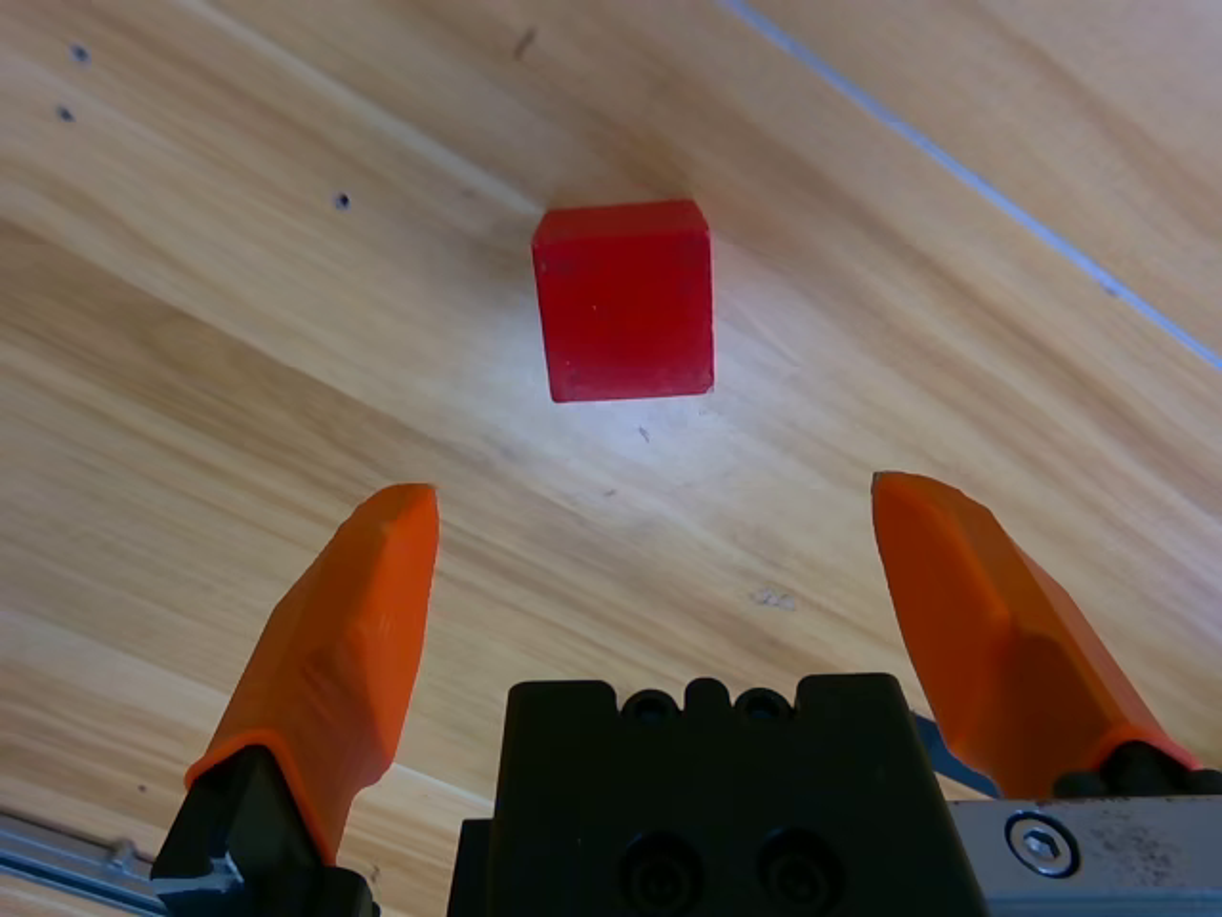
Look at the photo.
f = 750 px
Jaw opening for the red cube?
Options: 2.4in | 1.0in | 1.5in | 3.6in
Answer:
1.5in
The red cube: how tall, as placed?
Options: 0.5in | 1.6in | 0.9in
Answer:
1.6in
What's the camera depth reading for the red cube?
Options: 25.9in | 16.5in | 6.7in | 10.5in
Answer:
6.7in
